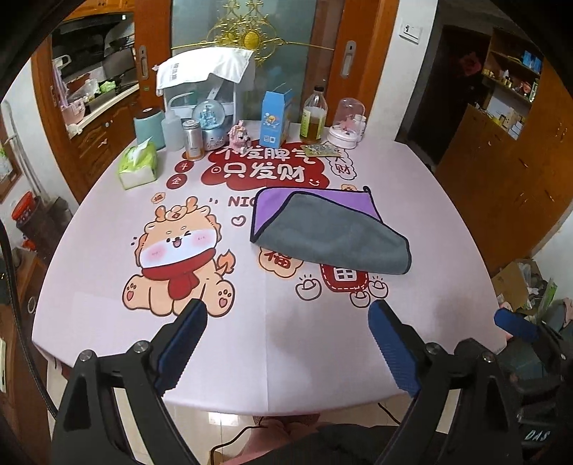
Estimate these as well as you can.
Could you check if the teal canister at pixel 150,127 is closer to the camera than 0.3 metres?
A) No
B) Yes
A)
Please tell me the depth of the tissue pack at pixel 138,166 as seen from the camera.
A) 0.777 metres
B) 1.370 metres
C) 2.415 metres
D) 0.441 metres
D)
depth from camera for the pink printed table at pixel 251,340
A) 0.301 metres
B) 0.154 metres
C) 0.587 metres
A)
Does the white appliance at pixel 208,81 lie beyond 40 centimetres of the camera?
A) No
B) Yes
B)
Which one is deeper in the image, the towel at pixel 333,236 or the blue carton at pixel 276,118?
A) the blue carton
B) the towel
A)
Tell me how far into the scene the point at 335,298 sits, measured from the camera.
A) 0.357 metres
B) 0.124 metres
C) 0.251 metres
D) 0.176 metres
A)
